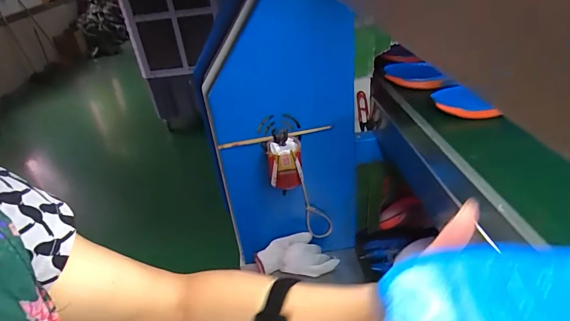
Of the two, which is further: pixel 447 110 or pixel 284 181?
pixel 284 181

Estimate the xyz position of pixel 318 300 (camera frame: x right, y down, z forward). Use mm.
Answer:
(32, 133, 355)

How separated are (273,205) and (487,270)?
2.144 ft

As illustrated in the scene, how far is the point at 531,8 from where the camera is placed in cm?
65.9

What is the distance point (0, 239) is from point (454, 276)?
28.8 cm

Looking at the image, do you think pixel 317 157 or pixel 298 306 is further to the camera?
pixel 317 157

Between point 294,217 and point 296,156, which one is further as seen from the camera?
point 294,217

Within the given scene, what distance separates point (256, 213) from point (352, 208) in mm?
236

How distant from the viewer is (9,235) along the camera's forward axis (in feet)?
0.66

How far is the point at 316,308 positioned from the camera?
349 mm

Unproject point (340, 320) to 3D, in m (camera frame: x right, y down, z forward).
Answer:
(0.051, 0.145, 0.338)

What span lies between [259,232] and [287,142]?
0.33 metres

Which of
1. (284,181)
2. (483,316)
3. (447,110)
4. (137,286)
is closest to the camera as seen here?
(483,316)

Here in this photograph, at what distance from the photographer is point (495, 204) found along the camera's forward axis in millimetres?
454

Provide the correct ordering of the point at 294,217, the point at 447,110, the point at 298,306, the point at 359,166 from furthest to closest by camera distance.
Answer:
the point at 294,217
the point at 359,166
the point at 447,110
the point at 298,306

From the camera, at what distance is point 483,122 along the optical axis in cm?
62.5

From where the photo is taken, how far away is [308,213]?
2.767 feet

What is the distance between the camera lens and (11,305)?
7.72 inches

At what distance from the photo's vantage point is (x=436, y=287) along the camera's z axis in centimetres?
27.0

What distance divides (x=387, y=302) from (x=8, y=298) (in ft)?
0.76

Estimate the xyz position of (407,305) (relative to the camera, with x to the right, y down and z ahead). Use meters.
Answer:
(0.087, 0.102, 0.263)

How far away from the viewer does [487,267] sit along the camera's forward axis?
0.27 m

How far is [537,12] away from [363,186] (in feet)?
1.51
